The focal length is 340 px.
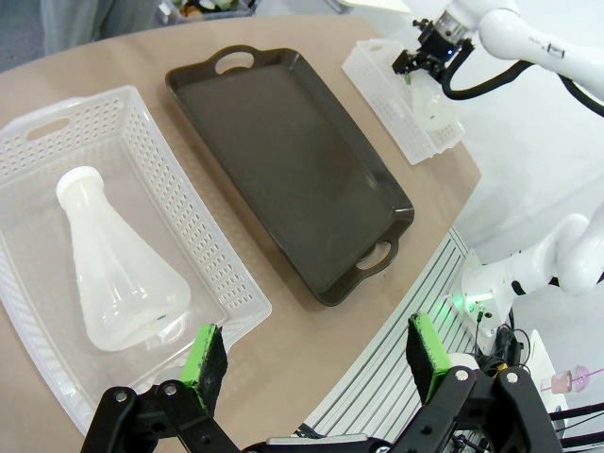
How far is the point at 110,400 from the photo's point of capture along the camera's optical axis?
3.29 inches

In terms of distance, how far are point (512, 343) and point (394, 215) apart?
70.4cm

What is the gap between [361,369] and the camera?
60.0 centimetres

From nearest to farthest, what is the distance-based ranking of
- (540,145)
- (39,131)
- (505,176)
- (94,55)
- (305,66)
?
(39,131), (94,55), (305,66), (540,145), (505,176)

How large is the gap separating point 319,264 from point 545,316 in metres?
1.530

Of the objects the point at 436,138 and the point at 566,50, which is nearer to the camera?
the point at 566,50

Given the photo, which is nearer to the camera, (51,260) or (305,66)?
(51,260)

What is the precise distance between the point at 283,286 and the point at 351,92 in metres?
0.446

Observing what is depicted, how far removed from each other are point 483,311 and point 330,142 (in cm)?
63.0

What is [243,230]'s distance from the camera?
0.423 metres

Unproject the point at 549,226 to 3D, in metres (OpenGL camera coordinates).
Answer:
(1.130, 0.019, -1.263)

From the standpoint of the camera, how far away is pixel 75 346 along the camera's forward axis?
0.892ft

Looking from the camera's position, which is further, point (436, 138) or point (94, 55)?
point (436, 138)

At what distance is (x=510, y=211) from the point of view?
4.538 ft

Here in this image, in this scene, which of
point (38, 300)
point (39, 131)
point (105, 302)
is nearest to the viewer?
point (105, 302)

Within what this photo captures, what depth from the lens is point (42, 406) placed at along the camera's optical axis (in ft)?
0.752

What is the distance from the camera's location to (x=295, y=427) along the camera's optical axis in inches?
14.28

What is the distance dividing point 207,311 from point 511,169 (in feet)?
4.712

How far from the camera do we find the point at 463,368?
0.092m

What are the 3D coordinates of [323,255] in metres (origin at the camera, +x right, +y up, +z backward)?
(0.032, -0.033, -0.471)

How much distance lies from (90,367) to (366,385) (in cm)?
48.9

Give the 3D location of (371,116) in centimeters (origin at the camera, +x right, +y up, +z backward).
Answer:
(14.6, 23.6, -66.9)

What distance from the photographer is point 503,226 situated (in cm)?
144.0
